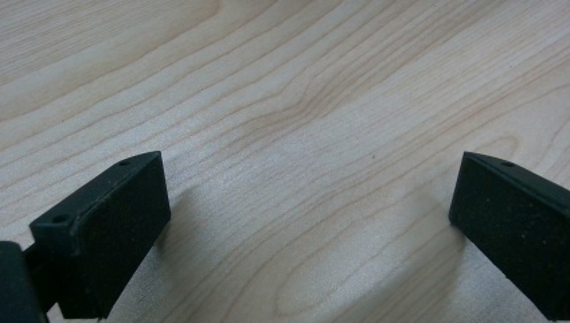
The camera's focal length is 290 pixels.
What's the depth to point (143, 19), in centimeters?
approx. 13.1 cm
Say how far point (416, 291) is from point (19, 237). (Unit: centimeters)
approx. 12.4 cm
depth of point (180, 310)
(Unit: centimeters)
approx. 8.3 cm
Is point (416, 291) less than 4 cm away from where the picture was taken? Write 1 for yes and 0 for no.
0
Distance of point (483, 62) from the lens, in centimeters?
approx. 12.1 cm
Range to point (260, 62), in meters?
approx. 0.121 m
